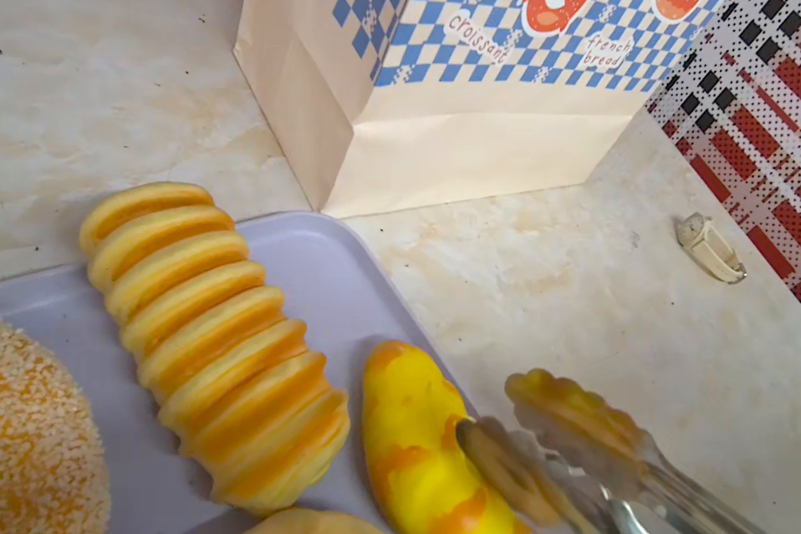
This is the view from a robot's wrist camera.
<question>Is a small leftward camera yaw a good way to centre the yellow loaf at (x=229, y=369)?
(A) no
(B) yes</question>
<answer>B</answer>
<question>A crop window starts centred on the image; to move it farther from the yellow loaf, should it slide right or left?
(A) right
(B) left</question>
<answer>A</answer>
